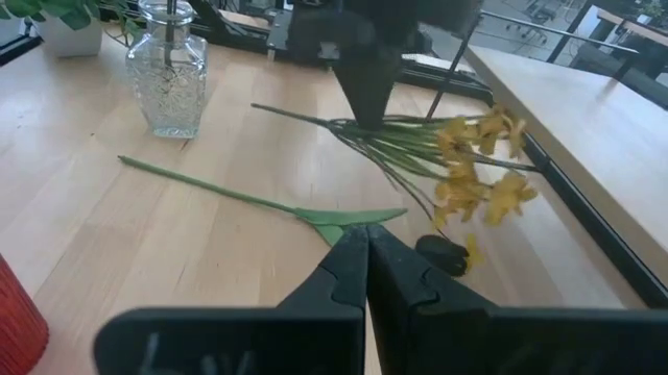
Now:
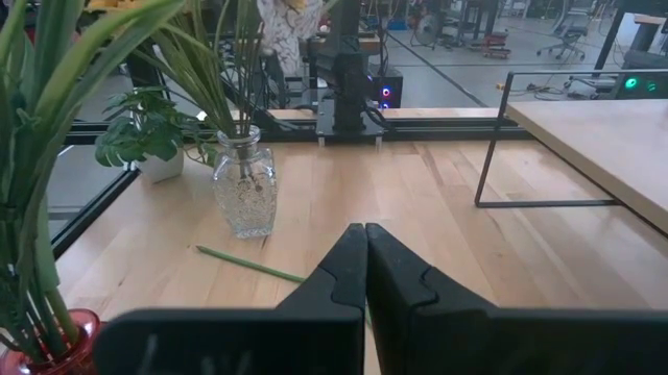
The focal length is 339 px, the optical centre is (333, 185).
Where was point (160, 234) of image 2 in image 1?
[58, 116]
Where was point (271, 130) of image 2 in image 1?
[217, 30]
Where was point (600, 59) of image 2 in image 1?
[558, 47]
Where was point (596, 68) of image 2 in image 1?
[552, 56]
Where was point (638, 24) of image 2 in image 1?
[599, 19]
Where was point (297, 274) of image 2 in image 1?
[217, 184]
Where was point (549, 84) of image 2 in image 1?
hidden
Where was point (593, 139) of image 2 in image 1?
[538, 95]
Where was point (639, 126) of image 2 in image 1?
[580, 94]
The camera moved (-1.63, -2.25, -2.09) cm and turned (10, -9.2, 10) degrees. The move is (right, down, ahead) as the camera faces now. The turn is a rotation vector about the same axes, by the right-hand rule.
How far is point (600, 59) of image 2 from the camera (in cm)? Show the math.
Same point in image 1: (558, 47)
Lens distortion: small
Corrected for the turn = (558, 47) rotated by (-10, 9.2, -10) degrees = (601, 57)
Disparity in y = 57 − 59 = -2 px, too small to triangulate
Estimated depth ≈ 345.9 cm
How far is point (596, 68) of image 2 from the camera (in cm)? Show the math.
Same point in image 1: (552, 56)
Lens distortion: small
Corrected for the turn = (552, 56) rotated by (-10, 9.2, -10) degrees = (597, 67)
Disparity in x = 597 − 596 = 1 px, too small to triangulate
Estimated depth ≈ 350.5 cm
